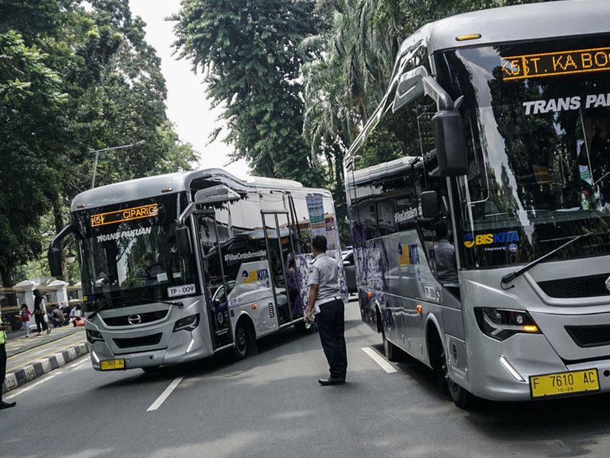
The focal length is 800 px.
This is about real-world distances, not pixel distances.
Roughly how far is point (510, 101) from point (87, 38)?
104 feet

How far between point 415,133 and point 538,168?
1.77 m

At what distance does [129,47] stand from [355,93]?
2142 centimetres

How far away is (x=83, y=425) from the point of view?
977cm

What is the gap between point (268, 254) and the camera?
15.5 meters

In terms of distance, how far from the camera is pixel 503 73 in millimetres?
6438

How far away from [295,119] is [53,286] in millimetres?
20615

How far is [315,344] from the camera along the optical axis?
15278 mm

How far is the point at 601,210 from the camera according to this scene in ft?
20.5

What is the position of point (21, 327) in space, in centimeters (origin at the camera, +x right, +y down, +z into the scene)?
(-1373, 477, 3922)

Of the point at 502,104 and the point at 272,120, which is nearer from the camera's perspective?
the point at 502,104

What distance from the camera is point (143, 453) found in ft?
25.0

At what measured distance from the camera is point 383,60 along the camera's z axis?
24.8 meters

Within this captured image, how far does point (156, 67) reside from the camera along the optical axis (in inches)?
1823

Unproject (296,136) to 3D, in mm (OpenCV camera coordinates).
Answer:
(-430, -4663, 40702)

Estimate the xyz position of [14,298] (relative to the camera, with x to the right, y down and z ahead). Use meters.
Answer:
(-13.70, 3.26, 38.25)

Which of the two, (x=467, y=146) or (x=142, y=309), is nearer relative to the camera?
(x=467, y=146)

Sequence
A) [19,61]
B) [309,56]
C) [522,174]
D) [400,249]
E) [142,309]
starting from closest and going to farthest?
[522,174] < [400,249] < [142,309] < [19,61] < [309,56]

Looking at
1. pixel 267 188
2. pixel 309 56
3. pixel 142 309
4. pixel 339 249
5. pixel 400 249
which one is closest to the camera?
pixel 400 249

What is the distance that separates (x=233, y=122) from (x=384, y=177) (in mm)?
33948

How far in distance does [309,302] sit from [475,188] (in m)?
3.79

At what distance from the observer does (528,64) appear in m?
6.45

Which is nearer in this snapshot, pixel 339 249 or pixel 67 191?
pixel 339 249
